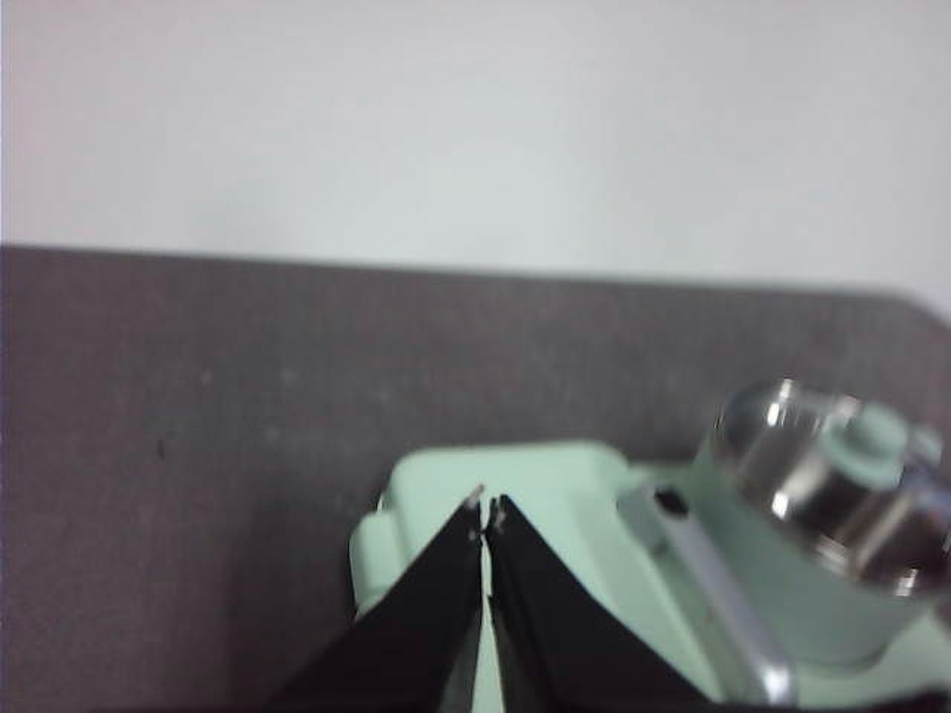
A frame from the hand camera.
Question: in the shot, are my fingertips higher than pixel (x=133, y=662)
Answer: yes

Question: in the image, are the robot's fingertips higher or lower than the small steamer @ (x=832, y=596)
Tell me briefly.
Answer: The robot's fingertips are higher in the image.

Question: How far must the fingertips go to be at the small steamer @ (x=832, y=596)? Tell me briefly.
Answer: approx 31.1 centimeters

